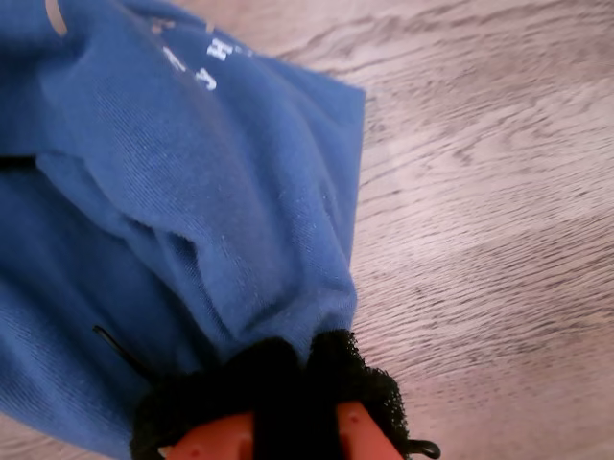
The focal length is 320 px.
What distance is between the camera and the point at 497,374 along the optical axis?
0.216 metres

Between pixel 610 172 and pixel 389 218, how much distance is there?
145mm

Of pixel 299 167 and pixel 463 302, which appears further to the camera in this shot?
pixel 463 302

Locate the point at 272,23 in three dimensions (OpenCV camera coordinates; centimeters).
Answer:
(-0.5, -13.0, 20.5)

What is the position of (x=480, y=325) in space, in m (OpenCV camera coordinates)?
(0.131, 0.063, 0.214)

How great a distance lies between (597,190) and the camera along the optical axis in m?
0.206

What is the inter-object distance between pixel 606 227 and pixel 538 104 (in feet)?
0.300

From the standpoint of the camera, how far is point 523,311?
21.2 centimetres

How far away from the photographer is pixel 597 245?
207mm

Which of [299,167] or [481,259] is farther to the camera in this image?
[481,259]

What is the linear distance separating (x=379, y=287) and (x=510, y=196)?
10.1 cm

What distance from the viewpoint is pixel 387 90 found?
0.206m

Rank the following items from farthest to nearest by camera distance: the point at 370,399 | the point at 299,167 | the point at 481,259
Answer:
1. the point at 481,259
2. the point at 299,167
3. the point at 370,399

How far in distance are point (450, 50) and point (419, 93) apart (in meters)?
0.032

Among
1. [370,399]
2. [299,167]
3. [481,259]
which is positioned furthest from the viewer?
[481,259]

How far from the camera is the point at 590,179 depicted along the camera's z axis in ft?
0.674

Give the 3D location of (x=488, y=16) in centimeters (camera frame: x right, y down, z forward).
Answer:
(13.0, -13.2, 20.1)

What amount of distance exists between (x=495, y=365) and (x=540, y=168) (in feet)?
0.432

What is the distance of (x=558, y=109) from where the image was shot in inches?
7.99

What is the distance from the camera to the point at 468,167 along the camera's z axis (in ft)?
0.682

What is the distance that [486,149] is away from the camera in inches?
8.13

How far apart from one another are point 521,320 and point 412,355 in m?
0.074
